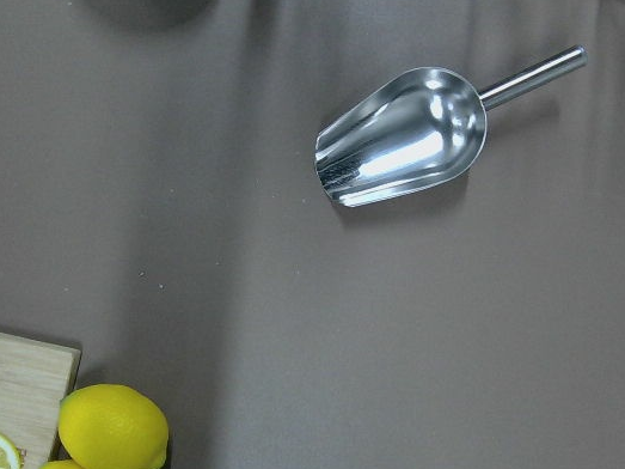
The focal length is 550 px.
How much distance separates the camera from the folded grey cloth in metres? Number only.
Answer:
not in this picture
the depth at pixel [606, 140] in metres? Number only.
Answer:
0.499
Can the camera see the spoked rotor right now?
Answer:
no
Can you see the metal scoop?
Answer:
yes
